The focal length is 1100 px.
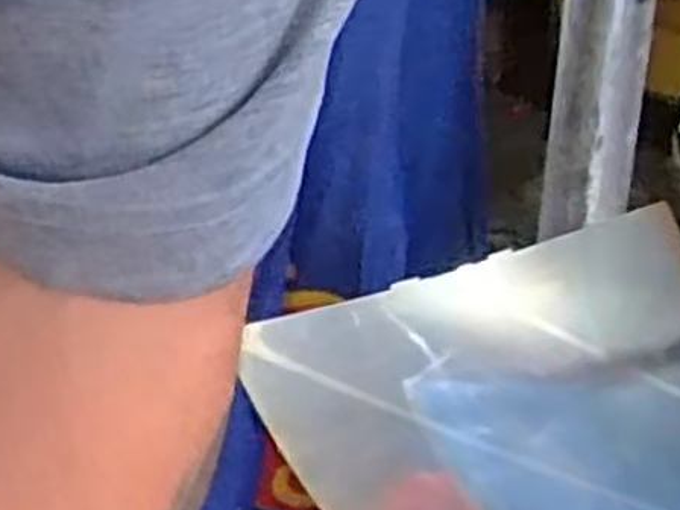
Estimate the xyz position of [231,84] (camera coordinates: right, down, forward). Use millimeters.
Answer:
(-22, -34, 223)

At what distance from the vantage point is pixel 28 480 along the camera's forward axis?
24.2cm

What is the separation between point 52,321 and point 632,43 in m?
0.40

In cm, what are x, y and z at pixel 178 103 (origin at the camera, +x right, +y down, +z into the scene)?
(-3.2, -3.0, 21.8)

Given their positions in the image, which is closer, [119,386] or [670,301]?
[119,386]

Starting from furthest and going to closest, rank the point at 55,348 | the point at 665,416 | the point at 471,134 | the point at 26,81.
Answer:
1. the point at 471,134
2. the point at 665,416
3. the point at 55,348
4. the point at 26,81

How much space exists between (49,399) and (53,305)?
0.02 metres

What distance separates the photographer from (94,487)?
24.2 centimetres

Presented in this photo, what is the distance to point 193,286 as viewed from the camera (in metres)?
0.24

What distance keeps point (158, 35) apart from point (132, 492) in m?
0.10

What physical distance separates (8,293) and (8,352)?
13 millimetres

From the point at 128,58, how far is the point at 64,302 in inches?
2.44

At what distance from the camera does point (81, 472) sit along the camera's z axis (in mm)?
242

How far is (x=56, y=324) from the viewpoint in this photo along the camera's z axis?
24.2cm

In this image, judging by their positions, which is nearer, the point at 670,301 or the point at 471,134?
the point at 670,301

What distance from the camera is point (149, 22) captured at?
0.20 meters

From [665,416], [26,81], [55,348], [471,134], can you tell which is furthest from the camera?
[471,134]

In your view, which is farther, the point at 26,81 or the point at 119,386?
the point at 119,386

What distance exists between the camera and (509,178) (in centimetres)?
90.9

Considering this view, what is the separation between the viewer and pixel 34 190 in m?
0.22

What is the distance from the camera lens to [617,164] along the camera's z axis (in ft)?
1.91

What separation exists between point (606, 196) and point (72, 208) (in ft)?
1.36

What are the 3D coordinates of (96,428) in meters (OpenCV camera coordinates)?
(-0.052, 0.038, 0.242)
